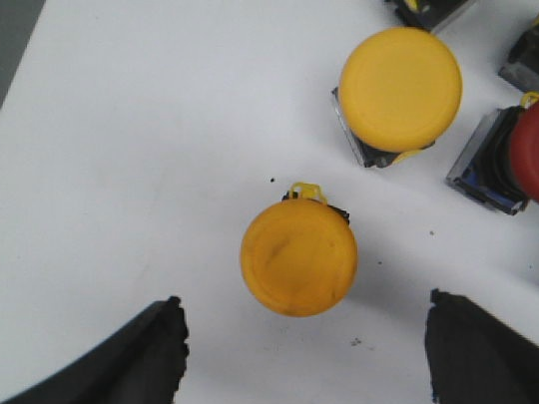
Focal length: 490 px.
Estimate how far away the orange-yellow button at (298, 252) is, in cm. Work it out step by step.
Real span: about 3.8 cm
Opposite edges: (298, 199), (298, 315)
Span in pixels = 315 - 199 = 116 px
Distance = focal length * real span / span in pixels = 490 * 3.8 / 116 = 16.1 cm
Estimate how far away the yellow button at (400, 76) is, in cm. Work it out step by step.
Real span: about 3.8 cm
Opposite edges: (400, 28), (400, 152)
Span in pixels = 152 - 28 = 124 px
Distance = focal length * real span / span in pixels = 490 * 3.8 / 124 = 15.0 cm
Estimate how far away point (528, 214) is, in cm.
22.8
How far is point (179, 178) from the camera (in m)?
0.233
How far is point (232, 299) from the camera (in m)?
0.234
